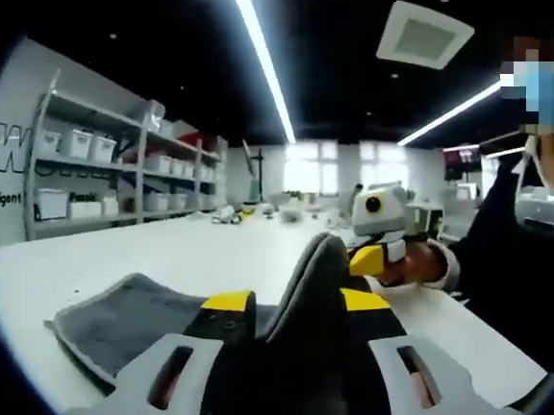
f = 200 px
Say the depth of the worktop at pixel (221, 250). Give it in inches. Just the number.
22.6

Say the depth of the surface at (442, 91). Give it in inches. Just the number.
90.2

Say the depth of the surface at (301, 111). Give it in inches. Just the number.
165.1

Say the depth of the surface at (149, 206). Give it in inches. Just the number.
103.9

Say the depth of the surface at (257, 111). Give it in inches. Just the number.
162.1

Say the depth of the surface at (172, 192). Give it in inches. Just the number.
139.9

